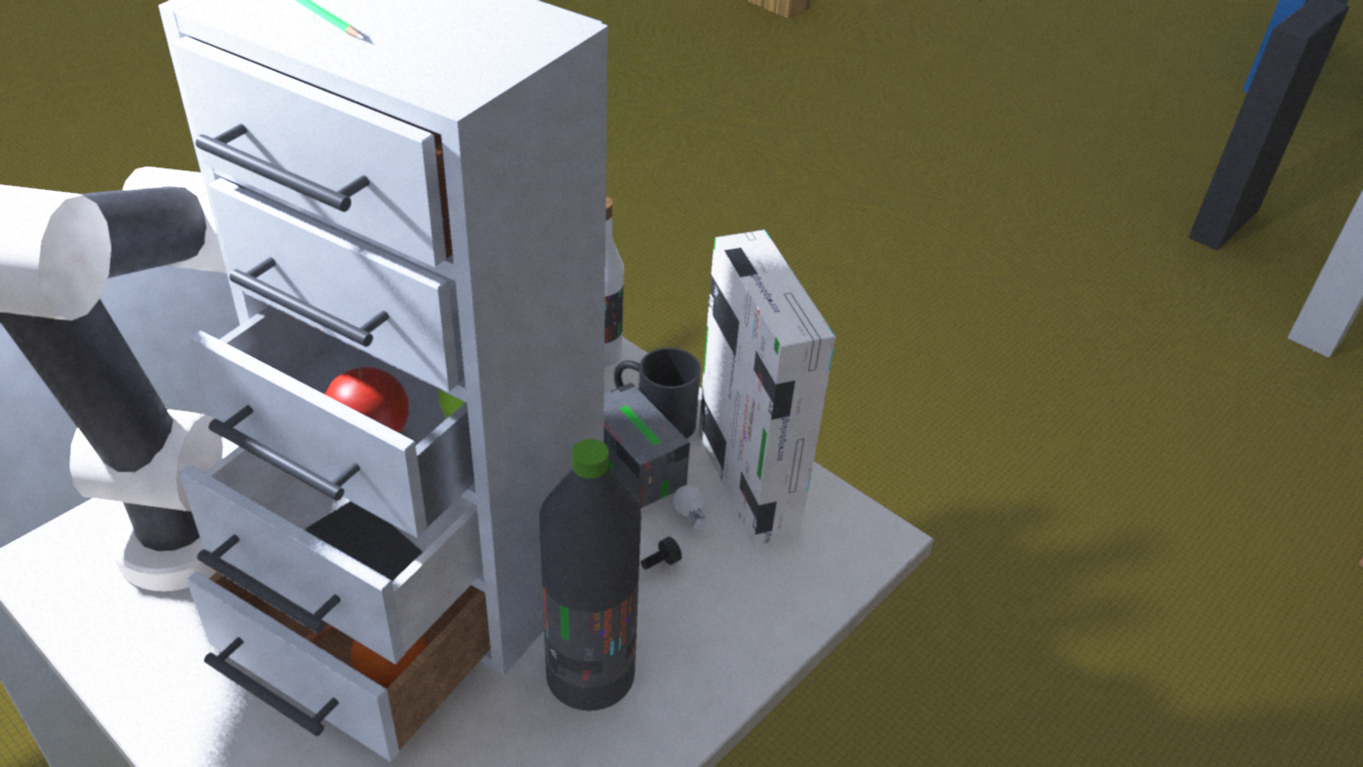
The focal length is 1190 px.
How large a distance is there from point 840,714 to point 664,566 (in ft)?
2.880

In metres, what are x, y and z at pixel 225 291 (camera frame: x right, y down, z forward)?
(-0.604, -0.122, 1.581)

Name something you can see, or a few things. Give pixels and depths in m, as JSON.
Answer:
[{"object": "mug", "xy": [668, 374], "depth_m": 1.444}, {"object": "bulb", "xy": [690, 505], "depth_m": 1.319}]

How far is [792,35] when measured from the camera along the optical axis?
12.911 feet

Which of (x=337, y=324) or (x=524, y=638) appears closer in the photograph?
(x=337, y=324)

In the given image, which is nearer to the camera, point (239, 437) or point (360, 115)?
point (360, 115)

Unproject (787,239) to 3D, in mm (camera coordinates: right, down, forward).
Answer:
(271, -369, 3065)

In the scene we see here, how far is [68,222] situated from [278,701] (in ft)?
1.462

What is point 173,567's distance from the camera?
3.972 feet

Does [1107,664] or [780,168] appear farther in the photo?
[780,168]

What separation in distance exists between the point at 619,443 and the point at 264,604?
0.403 metres

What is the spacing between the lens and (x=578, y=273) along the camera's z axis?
38.78 inches

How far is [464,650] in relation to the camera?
1.132 meters

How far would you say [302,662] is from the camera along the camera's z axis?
1060mm

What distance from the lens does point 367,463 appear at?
944 mm

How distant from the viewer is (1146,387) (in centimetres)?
270.4

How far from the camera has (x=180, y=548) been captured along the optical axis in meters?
1.229

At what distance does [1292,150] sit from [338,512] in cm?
332.0
